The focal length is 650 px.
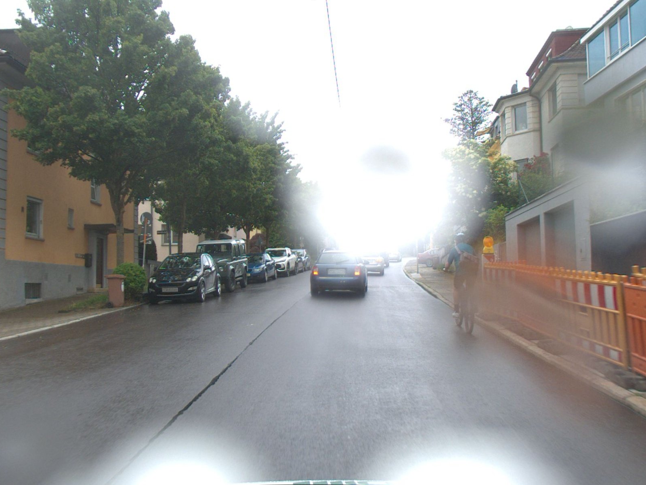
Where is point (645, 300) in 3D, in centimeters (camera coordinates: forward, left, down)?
(670, -328, 56)

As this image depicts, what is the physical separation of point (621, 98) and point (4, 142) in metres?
22.0

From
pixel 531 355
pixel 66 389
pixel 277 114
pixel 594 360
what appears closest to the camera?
pixel 66 389

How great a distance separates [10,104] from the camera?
67.8 feet

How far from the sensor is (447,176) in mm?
27539

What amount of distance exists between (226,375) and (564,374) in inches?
162

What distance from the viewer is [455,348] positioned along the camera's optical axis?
33.3 ft

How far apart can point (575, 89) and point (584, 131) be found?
2000mm

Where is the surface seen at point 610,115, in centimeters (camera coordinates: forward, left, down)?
(2576, -1127, -474)

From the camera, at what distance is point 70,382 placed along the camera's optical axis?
770cm

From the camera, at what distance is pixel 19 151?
21.2 m

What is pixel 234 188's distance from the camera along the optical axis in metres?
30.3

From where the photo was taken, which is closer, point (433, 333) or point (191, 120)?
point (433, 333)

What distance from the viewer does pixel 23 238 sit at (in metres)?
21.3

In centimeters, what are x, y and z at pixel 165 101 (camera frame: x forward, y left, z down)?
(2017, 490, -419)

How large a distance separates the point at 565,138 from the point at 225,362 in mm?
27486

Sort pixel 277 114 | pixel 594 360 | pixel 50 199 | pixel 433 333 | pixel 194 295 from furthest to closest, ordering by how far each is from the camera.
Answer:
pixel 277 114
pixel 50 199
pixel 194 295
pixel 433 333
pixel 594 360

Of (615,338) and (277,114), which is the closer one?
(615,338)

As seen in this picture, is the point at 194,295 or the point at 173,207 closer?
the point at 194,295

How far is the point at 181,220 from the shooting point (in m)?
28.5

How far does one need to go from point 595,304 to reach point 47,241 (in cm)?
1990

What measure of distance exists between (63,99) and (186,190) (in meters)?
6.46

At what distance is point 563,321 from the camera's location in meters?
9.19
